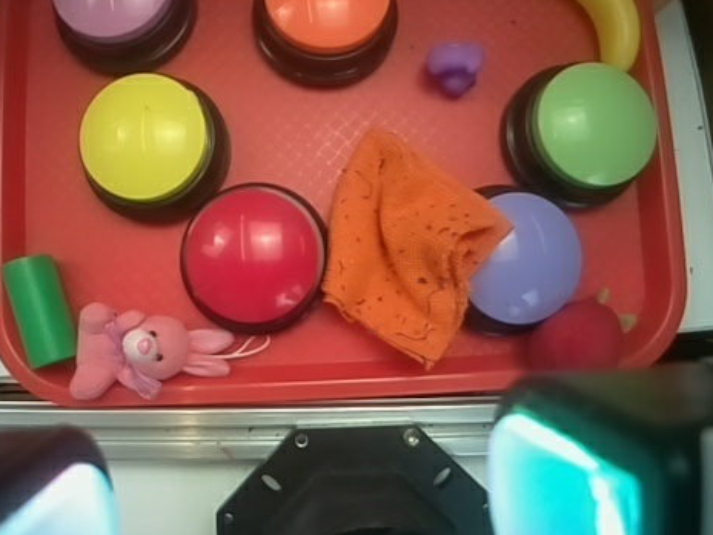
[request] Find a tiny lumpy purple toy. Give the pixel, then the depth in centimeters. It may not be in the frame, in which case answer 'not visible'.
[reply] <454, 66>, 29.4 centimeters
[request] How far does the point at <669, 140> lie from the point of view of this shot, in centimeters? Reply in plain English.
[reply] That's 31.9 centimeters.
[request] Give me the range from the camera to the red tray at pixel <305, 131>. Give it in centimeters. Reply in plain English. It may not be in the frame, in which case answer 'not visible'.
[reply] 31.2 centimeters, roughly.
[request] Point to a blue button, then give the depth in centimeters. It may not be in the frame, in which case answer 'not visible'.
[reply] <533, 259>, 28.0 centimeters
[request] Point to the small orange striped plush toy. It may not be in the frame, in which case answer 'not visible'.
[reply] not visible
[request] Give the pixel coordinates of the orange cloth. It may not be in the frame, in which case answer 'not visible'.
[reply] <411, 246>
